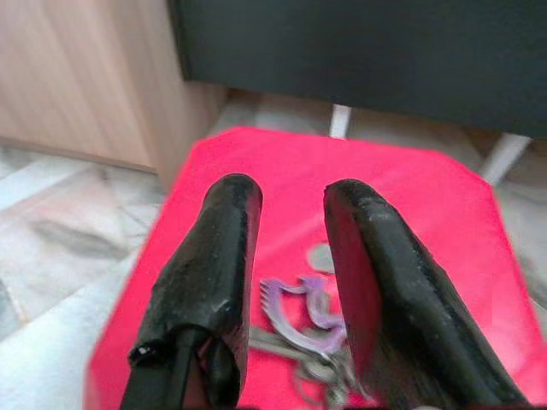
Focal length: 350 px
Input: Estimate the camera's range to pixel 408,200.
Output: That's 27.0 cm.
Input: From where this photo was taken, how far away is pixel 210,226?
Output: About 6.7 cm.
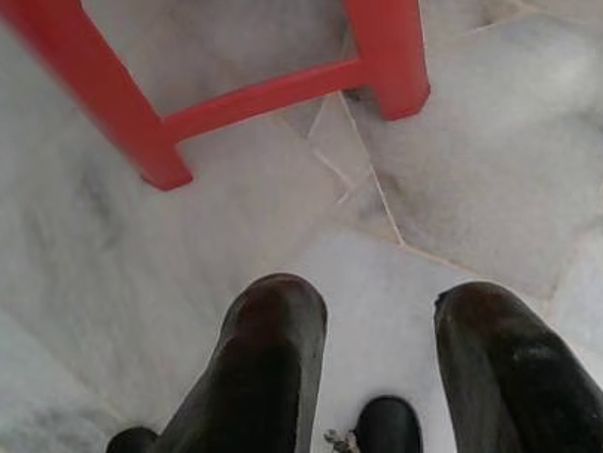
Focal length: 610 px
Input: Estimate the camera's range to pixel 149,36.
Output: That's 74.4 cm.
Input: From where this photo was taken, how far away is pixel 168,322?
Output: About 67.9 cm.
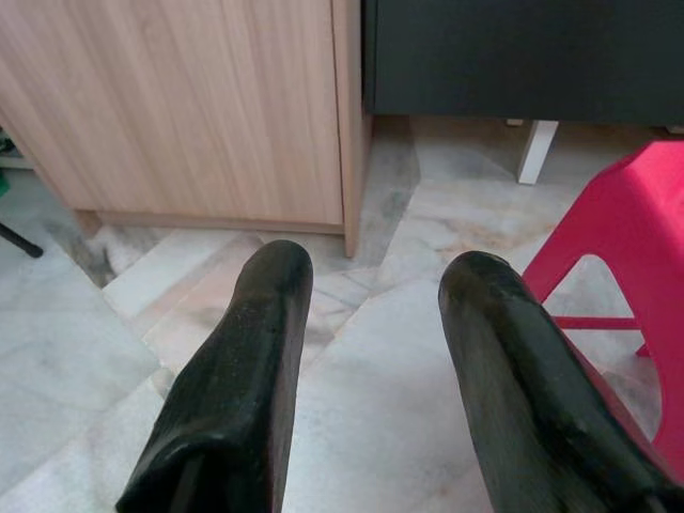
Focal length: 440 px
Input: Estimate the camera's range to pixel 128,75.
Output: That's 60.5 cm.
Input: From where this photo was taken, how far away is pixel 124,416?
Output: About 66.0 cm.
